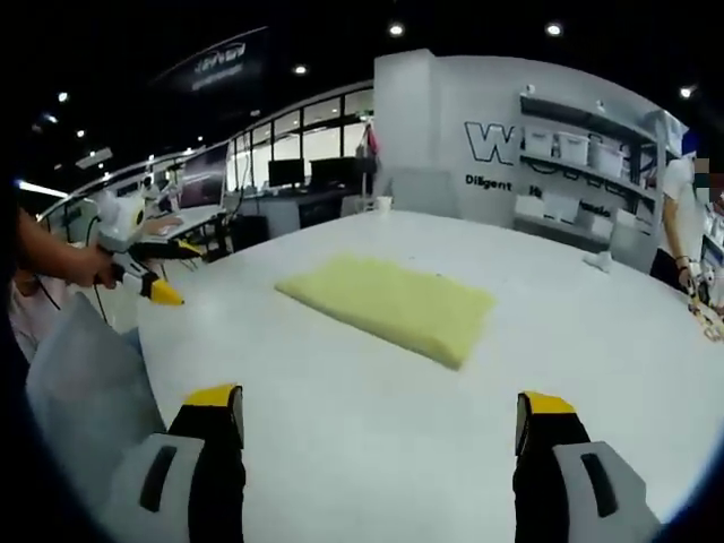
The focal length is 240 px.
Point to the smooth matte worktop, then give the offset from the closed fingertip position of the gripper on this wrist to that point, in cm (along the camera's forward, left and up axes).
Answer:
(373, 475), offset (2.3, 1.3, -10.4)

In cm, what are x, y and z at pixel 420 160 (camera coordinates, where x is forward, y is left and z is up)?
(241.1, -50.4, 138.8)

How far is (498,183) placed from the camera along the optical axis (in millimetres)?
2190

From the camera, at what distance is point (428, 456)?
0.166 meters

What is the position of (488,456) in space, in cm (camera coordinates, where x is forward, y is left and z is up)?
(15.6, -10.2, -15.7)

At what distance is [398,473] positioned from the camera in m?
0.152

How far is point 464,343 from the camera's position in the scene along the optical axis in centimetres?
29.8

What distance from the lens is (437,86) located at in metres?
2.004

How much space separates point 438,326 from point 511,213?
2.469 meters

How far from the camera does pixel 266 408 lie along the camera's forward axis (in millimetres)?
206

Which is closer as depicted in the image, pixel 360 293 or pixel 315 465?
pixel 315 465

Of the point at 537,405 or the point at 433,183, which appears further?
the point at 433,183

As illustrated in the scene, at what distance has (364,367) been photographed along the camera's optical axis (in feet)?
0.888

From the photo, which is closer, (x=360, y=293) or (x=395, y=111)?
(x=360, y=293)

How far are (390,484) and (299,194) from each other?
8.116 ft

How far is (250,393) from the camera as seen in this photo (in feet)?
0.729

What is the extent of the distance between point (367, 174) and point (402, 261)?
2.443 metres

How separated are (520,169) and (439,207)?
4.962 ft
